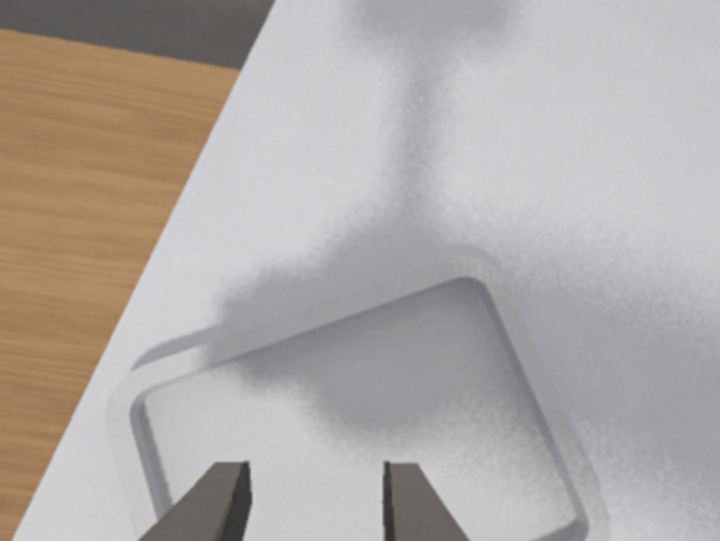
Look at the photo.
(1) Depth reading at the tray seen at (330,436)?
Options: 20.6 centimeters | 75.1 centimeters | 39.3 centimeters | 143.3 centimeters
Solution: 20.6 centimeters
(2) Can you measure the tray seen at (330,436) to the surface at (507,48)?
Options: 13.5 centimeters | 19.5 centimeters
Solution: 19.5 centimeters
(3) From the camera's viewpoint, is the surface at (492,227) closer in than the surface at (511,504)?
Options: Yes | No
Solution: No
(4) Pick the farther one: the surface at (366,481) or the surface at (507,48).
Options: the surface at (507,48) | the surface at (366,481)
Solution: the surface at (507,48)
(5) Is the surface at (255,310) at less than 10 centimeters from the camera?
Options: Yes | No
Solution: No
(6) Estimate depth: the surface at (202,240).
Options: 6.5 centimeters | 43.2 centimeters | 23.0 centimeters | 12.2 centimeters
Solution: 23.0 centimeters
(7) From the camera, how far is the surface at (342,42)?
Options: 14.6 centimeters | 26.2 centimeters
Solution: 26.2 centimeters
